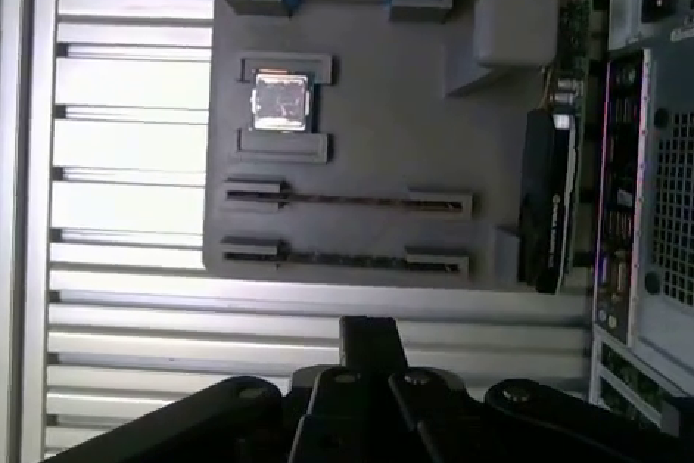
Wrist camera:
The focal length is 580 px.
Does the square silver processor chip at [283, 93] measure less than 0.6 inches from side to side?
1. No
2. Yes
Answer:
1. No
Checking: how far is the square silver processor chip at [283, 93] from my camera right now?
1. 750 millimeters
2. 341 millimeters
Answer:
2. 341 millimeters
